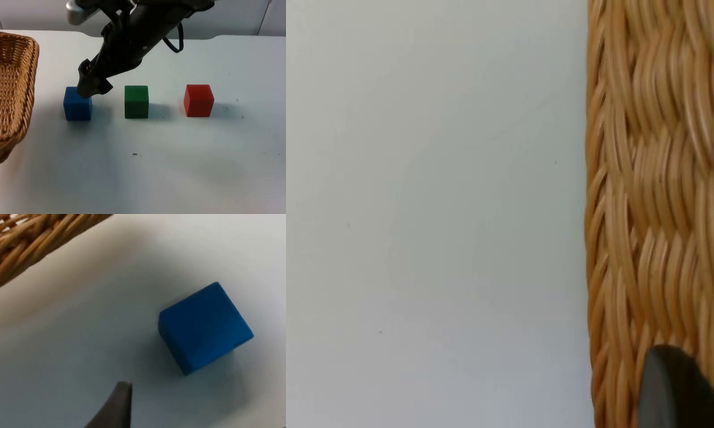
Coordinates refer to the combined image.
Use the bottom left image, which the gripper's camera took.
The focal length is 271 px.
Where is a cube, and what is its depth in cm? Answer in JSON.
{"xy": [204, 327], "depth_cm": 18.7}
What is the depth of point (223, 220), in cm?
27.2
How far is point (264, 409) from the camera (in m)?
0.223
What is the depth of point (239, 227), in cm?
27.0
